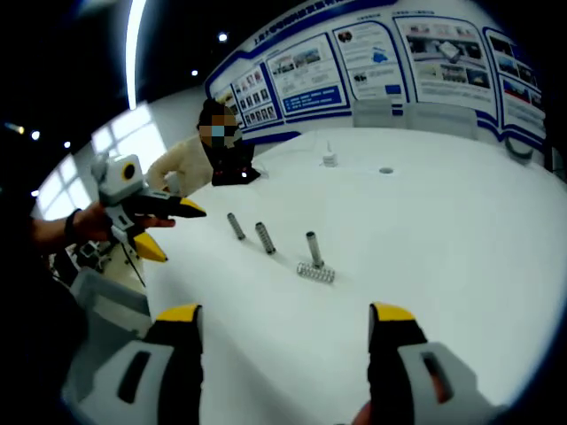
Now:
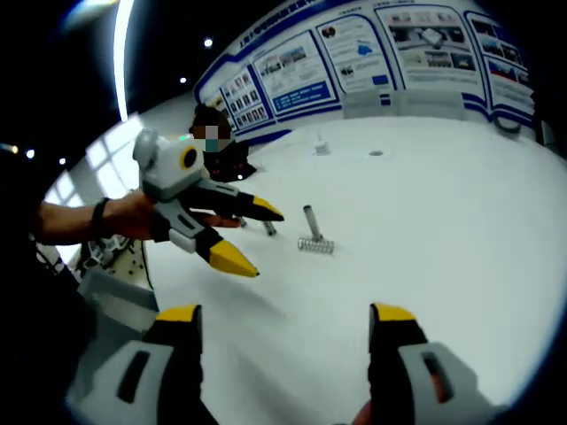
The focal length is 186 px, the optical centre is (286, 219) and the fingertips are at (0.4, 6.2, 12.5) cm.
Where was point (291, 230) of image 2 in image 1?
[290, 250]
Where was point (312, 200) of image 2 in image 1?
[315, 219]
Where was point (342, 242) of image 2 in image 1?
[343, 270]
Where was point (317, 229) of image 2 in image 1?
[318, 256]
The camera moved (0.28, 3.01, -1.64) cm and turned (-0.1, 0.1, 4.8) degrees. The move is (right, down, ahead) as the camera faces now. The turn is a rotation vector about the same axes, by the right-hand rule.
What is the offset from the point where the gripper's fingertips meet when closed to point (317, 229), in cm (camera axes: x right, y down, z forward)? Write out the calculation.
Same point in image 1: (318, 256)
Lens distortion: small
Without the rotation = (318, 256) rotated by (0.1, -0.1, -4.8) degrees = (321, 253)
Disparity in y = 253 - 229 = 24 px
Pixels from centre = 253 - 219 = 34 px
Depth = (focal length * move down - pixels from centre * move ahead) / disparity = (186 * 3.01 - 34 * (-1.64)) / 24 = (559.86 - (-55.76)) / 24 = 615.62 / 24 = 25.7 cm
Right of the camera = (x - centre x) * depth / focal length = (317 - 286) * 25.7 / 186 = 4.3 cm
Down from the camera = (y - centre y) * depth / focal length = (229 - 219) * 25.7 / 186 = 1.4 cm
Offset = (right, down, depth) - fingertips = (4.3, 1.4, 25.7) - (0.4, 6.2, 12.5) = (3.9, -4.8, 13.2) cm
Would closing now pinch that exact spot? no
